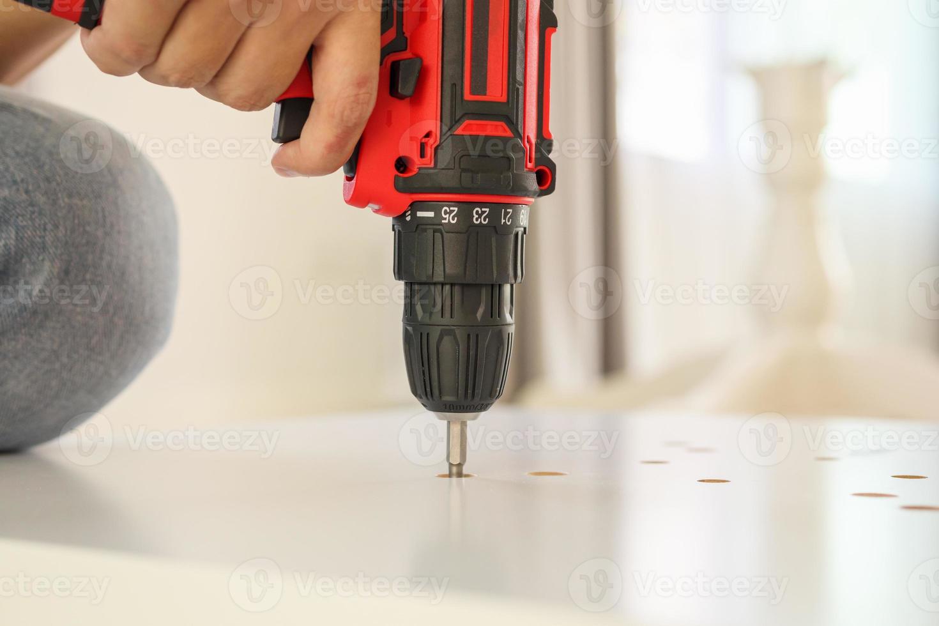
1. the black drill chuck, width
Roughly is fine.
~4 cm
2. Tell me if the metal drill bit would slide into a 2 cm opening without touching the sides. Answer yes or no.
Yes
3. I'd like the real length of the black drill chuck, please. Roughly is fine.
~8 cm
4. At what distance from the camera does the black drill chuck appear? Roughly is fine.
~52 cm
